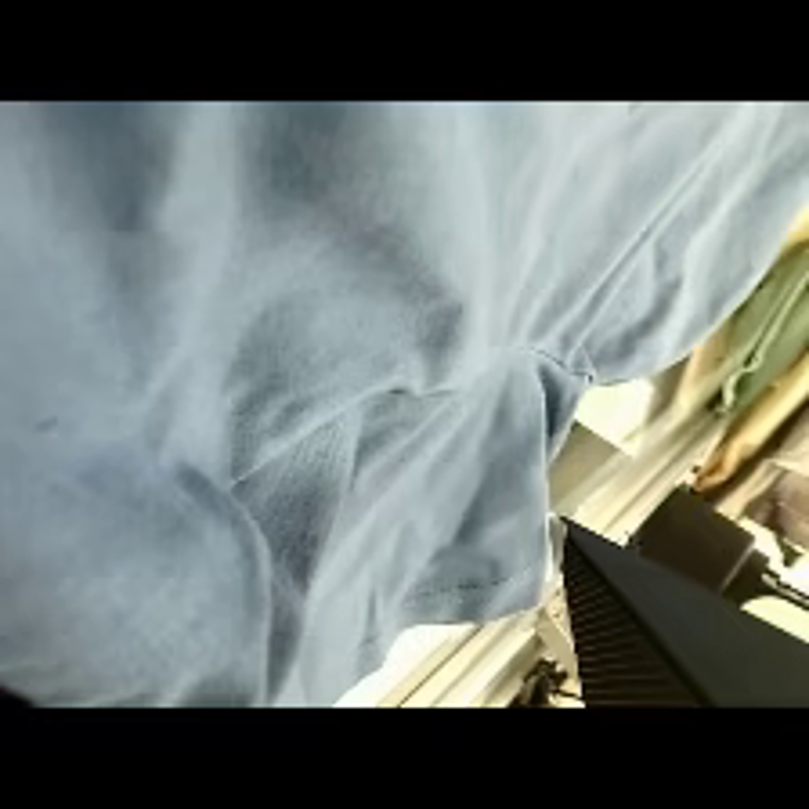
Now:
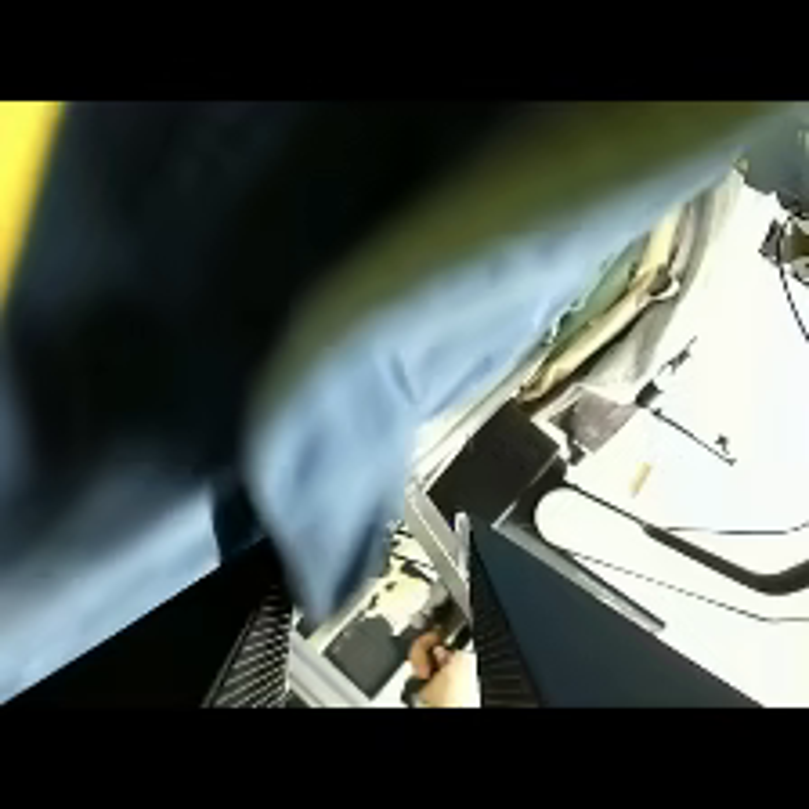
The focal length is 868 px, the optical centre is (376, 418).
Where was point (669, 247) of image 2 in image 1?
out of view
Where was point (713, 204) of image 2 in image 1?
out of view
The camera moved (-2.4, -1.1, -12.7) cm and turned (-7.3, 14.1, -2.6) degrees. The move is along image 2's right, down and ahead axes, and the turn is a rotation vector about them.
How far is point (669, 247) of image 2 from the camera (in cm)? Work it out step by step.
Same point in image 1: out of view, so can't triangulate
Depth ≈ 83.3 cm
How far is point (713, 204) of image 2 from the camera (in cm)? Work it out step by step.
Same point in image 1: out of view, so can't triangulate
Depth ≈ 81.7 cm
